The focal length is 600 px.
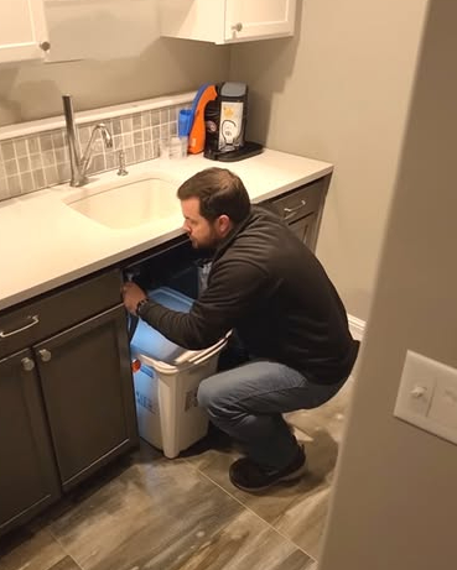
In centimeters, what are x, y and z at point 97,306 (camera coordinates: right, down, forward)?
(-39, 6, 179)

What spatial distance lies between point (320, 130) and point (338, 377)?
1188 millimetres

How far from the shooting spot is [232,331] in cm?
217

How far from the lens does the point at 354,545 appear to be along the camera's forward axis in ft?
3.48

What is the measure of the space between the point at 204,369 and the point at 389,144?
121 cm

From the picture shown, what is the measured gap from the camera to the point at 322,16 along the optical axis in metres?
2.45

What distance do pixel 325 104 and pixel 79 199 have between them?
1.12m

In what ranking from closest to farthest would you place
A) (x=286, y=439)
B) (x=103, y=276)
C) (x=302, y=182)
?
(x=103, y=276) → (x=286, y=439) → (x=302, y=182)

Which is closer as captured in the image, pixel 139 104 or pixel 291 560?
pixel 291 560

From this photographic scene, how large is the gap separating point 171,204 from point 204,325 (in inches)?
31.1

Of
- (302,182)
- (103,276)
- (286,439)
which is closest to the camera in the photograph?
(103,276)

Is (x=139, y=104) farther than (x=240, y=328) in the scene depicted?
Yes

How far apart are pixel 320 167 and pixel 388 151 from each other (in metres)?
0.29

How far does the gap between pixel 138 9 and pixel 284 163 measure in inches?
33.4

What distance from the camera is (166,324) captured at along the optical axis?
6.02 feet

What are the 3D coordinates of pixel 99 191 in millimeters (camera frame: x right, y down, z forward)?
(-490, -357, 2285)

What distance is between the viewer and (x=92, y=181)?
91.0 inches

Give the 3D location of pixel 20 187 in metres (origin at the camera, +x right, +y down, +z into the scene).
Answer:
(-0.74, -0.35, 2.14)

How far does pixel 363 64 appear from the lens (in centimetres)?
241

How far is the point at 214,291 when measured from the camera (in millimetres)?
1779

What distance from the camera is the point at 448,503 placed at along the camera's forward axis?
0.90m

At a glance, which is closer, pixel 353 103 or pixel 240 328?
pixel 240 328

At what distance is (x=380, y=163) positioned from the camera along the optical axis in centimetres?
251
